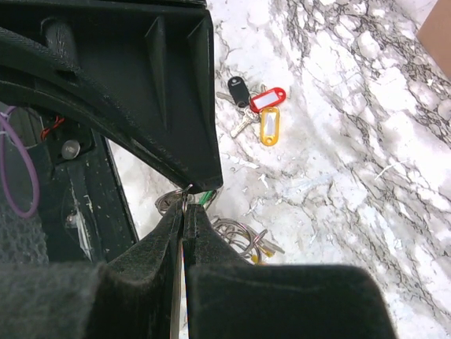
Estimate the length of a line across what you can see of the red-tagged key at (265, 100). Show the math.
Physical span: about 4.9 cm
Opposite edges: (250, 107), (284, 92)
Span in the image = sqrt((284 - 250)^2 + (107 - 92)^2) = 37 px
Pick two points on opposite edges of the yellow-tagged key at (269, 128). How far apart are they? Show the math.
Physical span: about 4.8 cm
Opposite edges: (269, 107), (269, 145)
Span in the image = 145 - 107 = 38 px
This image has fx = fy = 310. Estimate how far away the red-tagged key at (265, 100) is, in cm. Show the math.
Distance = focal length * physical span / span in the image = 310 * 4.9 / 37 = 41.1 cm
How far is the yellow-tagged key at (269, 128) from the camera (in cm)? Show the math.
Distance = focal length * physical span / span in the image = 310 * 4.8 / 38 = 39.2 cm
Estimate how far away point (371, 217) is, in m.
0.338
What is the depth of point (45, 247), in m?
0.427
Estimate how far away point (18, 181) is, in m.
0.464
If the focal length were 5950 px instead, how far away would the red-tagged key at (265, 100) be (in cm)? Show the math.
Distance = focal length * physical span / span in the image = 5950 * 4.9 / 37 = 788.0 cm
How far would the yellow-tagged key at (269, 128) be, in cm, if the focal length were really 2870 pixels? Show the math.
Distance = focal length * physical span / span in the image = 2870 * 4.8 / 38 = 362.5 cm
